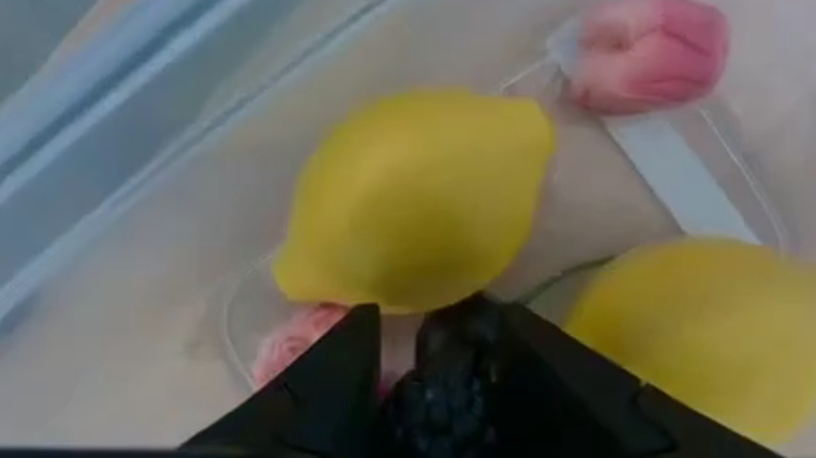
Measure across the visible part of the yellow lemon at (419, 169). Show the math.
Physical size ~ 4.0 cm
Edge pixels: (398, 311), (431, 90)
Size in pixels = sqrt((431 - 398)**2 + (311 - 90)**2) = 223 px
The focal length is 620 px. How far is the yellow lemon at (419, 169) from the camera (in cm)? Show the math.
Distance = focal length * physical size / size in pixels = 620 * 4.0 / 223 = 11.1 cm
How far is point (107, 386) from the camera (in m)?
0.16
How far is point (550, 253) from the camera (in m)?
0.14
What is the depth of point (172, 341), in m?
0.16
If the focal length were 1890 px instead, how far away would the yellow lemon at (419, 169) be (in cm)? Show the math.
Distance = focal length * physical size / size in pixels = 1890 * 4.0 / 223 = 33.9 cm
